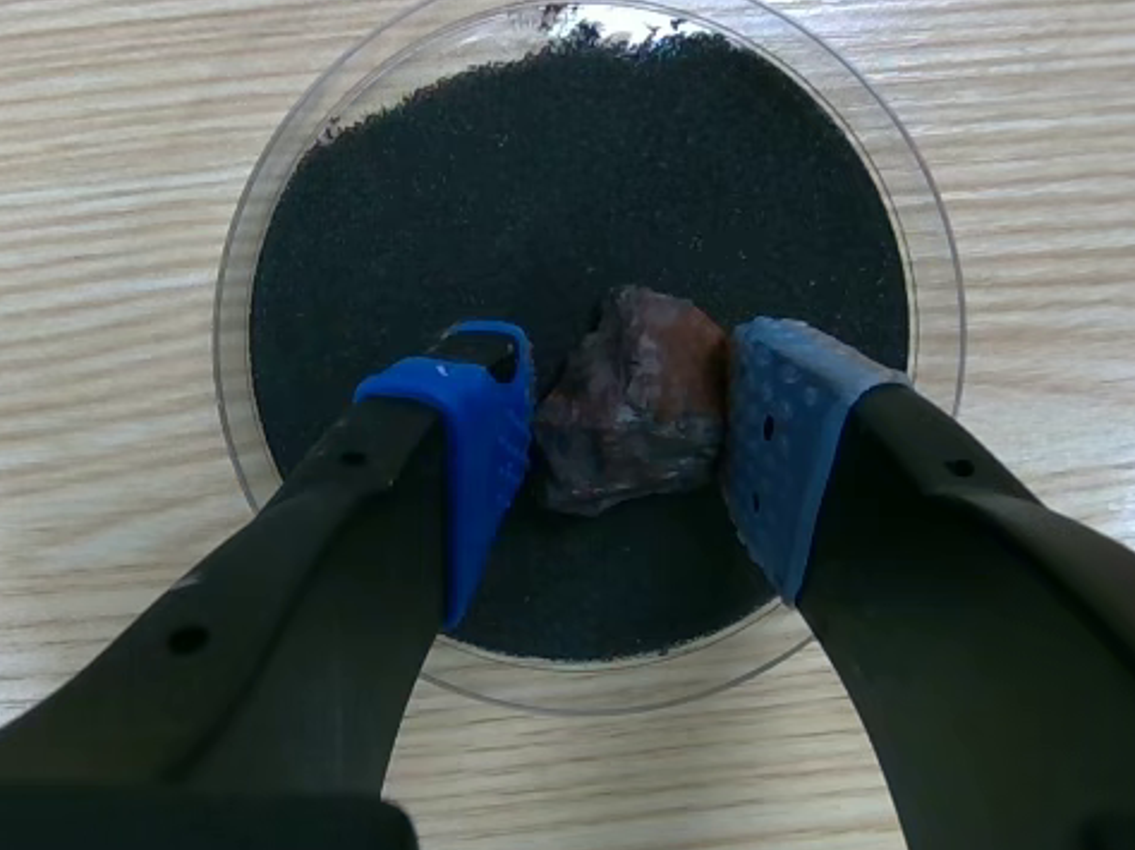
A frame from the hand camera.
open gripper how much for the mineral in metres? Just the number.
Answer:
0.027
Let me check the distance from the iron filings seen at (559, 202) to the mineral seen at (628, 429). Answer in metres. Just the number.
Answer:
0.035
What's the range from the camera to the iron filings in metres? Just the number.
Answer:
0.122
